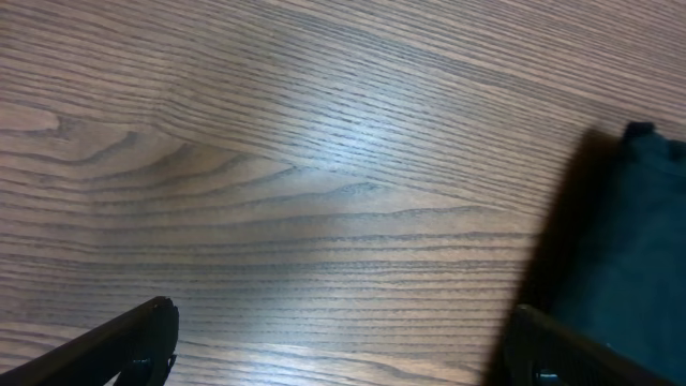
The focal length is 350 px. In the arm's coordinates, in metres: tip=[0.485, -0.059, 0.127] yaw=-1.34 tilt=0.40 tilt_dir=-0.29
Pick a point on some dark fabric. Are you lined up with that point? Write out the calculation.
Dark fabric: pixel (620, 303)
Going straight down, the gripper lands at: (300, 222)
Error right in the picture ≈ 0.208 m
Error up in the picture ≈ -0.053 m
Picture right, in the arm's axes = (cos(yaw), sin(yaw)) = (cos(-1.34), sin(-1.34)) = (0.229, -0.973)
Picture up, in the arm's axes = (-sin(yaw), cos(yaw)) = (0.973, 0.229)
Move = error right * picture right + error up * picture up = 0.208 * (0.229, -0.973) + (-0.053) * (0.973, 0.229) = (-0.004, -0.215) m
Goal = tip + move = (0.485, -0.059) + (-0.004, -0.215) = (0.481, -0.274) m
Distance to move = sqrt((-0.004)^2 + (-0.215)^2) = 0.215 m
Lined up (within 0.02 m)? 0.215 >= 0.02, so no
